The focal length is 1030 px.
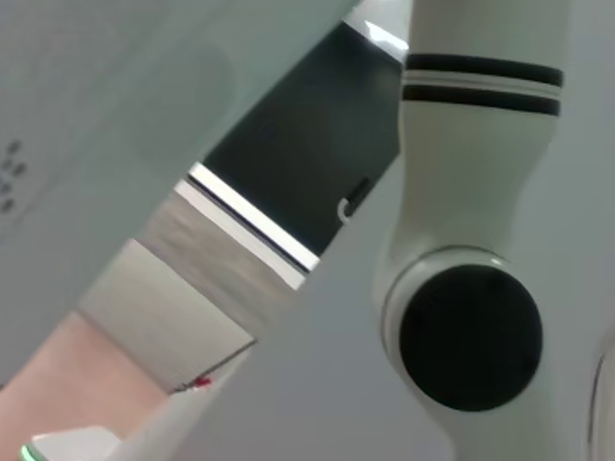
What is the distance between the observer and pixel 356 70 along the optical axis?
4.442 meters

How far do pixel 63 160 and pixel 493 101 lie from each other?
0.681 feet

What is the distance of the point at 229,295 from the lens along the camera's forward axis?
4784 millimetres

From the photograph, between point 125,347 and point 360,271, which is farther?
point 125,347

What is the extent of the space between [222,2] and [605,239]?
0.526m

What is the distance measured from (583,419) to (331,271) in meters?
0.207

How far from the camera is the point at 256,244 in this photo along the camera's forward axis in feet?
15.665

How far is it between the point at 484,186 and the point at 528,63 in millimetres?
53

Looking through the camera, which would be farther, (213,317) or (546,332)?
(213,317)

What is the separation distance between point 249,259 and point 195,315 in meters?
0.486

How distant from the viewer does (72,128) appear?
241mm

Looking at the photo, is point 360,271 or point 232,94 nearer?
point 232,94

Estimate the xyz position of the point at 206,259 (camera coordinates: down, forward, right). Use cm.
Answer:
(13.2, 484.7, -46.2)

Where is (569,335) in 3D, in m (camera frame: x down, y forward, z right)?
(0.074, 0.717, 0.184)

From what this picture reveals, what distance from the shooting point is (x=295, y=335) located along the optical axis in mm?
762

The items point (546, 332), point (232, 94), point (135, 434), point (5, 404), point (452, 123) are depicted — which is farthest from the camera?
point (5, 404)

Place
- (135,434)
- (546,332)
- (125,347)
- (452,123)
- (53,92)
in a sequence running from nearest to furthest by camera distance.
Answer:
(53,92) < (452,123) < (546,332) < (135,434) < (125,347)

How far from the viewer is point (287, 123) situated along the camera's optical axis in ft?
14.755

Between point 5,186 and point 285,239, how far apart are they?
4238 mm

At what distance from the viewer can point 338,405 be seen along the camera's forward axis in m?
0.748

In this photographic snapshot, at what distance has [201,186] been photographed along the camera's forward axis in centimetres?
487.3

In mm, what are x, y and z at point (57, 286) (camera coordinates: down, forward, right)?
(15, 283, -66)

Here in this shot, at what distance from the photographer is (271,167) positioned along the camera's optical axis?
4.505 metres
